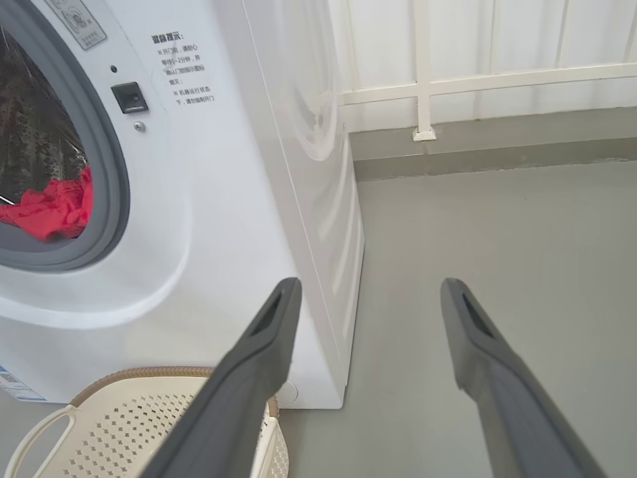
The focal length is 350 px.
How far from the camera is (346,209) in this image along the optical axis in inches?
25.25

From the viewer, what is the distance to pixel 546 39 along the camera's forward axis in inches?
39.85

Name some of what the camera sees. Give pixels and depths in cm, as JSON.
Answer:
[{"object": "white railing", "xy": [546, 75], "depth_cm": 103.6}]

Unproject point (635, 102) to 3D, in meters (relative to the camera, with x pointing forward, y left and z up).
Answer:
(1.100, -1.087, 0.475)

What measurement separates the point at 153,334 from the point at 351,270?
342 mm

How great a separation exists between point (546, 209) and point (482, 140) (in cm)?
34.9

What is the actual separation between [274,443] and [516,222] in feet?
2.45

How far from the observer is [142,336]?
0.46m

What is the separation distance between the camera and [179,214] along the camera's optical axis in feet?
1.17

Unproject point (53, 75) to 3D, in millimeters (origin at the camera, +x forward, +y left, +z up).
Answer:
(300, 207, 128)

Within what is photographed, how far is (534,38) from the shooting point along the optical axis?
101.8cm

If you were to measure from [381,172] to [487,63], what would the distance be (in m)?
0.48

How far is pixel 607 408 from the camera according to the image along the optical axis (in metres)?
0.44

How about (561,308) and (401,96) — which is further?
(401,96)

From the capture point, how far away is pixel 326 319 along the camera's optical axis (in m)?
0.45

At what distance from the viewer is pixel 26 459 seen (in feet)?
1.93

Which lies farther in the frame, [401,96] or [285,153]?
[401,96]

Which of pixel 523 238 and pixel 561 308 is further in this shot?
pixel 523 238
